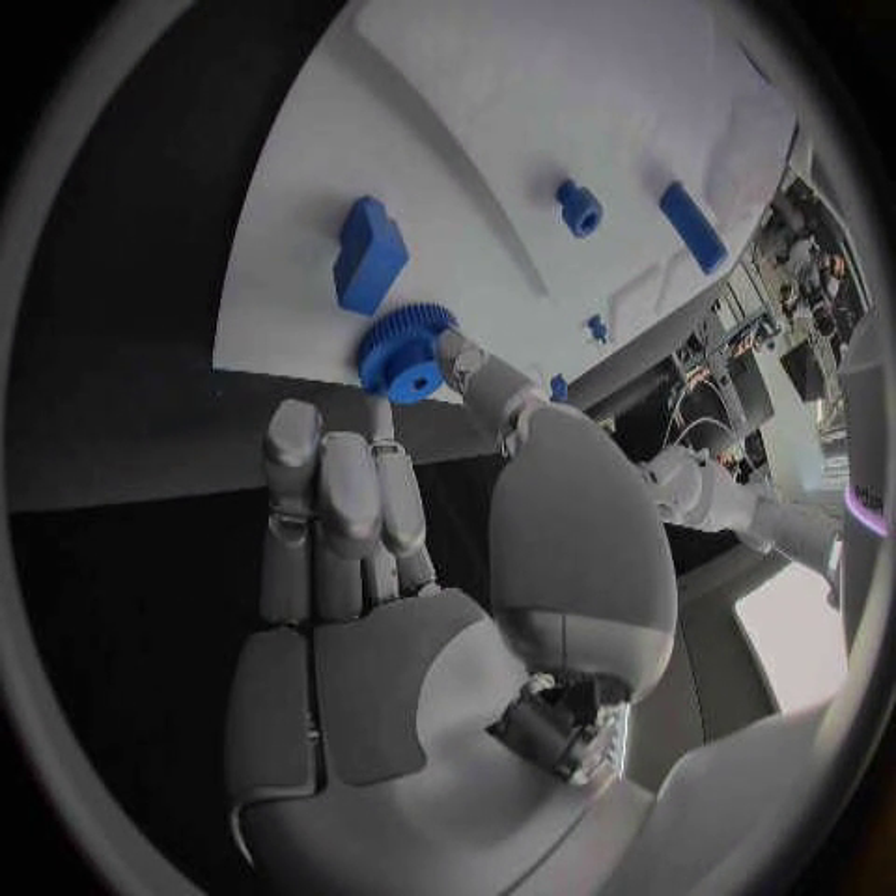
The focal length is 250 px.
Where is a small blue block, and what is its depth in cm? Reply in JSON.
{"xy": [374, 252], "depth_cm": 5.6}
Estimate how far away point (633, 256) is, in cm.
12.0
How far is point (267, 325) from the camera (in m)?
0.085
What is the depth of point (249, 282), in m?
0.066
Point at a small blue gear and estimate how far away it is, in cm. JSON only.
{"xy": [396, 359], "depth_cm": 12.1}
